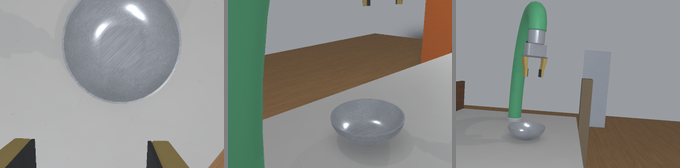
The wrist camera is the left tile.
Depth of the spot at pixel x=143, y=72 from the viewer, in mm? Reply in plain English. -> The estimated depth of the spot at pixel x=143, y=72 from the camera is 389 millimetres.
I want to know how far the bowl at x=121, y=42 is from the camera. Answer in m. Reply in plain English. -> Along the camera's viewing axis, the bowl at x=121, y=42 is 0.392 metres out.
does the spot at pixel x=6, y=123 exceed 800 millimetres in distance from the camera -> no
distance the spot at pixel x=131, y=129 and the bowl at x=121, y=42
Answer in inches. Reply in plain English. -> The distance separating the spot at pixel x=131, y=129 and the bowl at x=121, y=42 is roughly 5.6 inches.
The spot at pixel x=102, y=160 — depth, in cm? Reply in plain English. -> Along the camera's viewing axis, the spot at pixel x=102, y=160 is 41.5 centimetres out.
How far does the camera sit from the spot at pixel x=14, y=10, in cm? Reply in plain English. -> The spot at pixel x=14, y=10 sits 39.4 centimetres from the camera.
